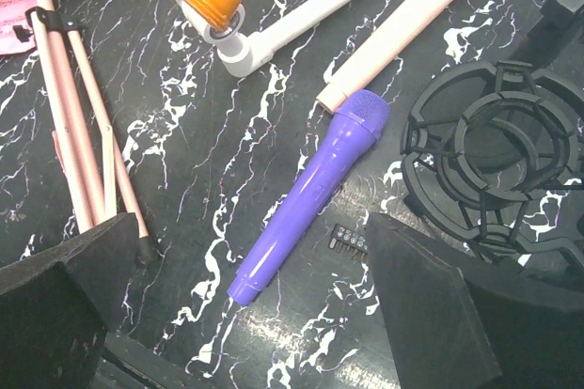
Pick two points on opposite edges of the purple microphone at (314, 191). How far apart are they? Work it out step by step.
True size ~ 23.0 cm
Opposite edges: (244, 305), (375, 95)
Apparent size = sqrt((375 - 244)**2 + (305 - 95)**2) = 248 px
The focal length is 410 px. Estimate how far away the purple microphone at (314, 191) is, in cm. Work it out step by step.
Depth = focal length * true size / apparent size = 410 * 23.0 / 248 = 38.0 cm
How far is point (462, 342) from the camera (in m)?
0.081
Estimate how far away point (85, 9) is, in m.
0.524
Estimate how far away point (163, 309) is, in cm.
42.0
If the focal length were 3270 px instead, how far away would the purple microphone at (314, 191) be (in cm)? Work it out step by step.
Depth = focal length * true size / apparent size = 3270 * 23.0 / 248 = 303.3 cm
